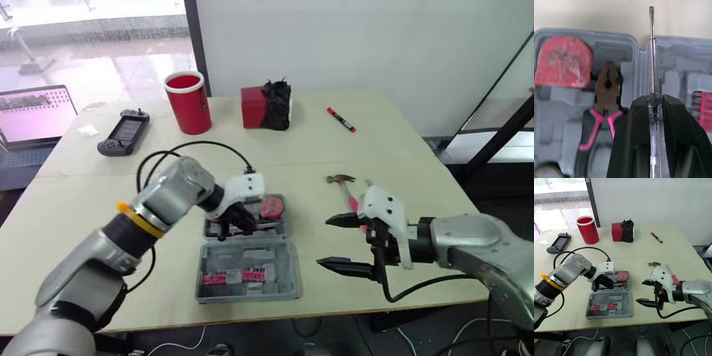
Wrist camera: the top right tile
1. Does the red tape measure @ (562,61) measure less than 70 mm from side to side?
Yes.
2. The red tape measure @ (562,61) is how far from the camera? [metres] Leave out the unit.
0.156
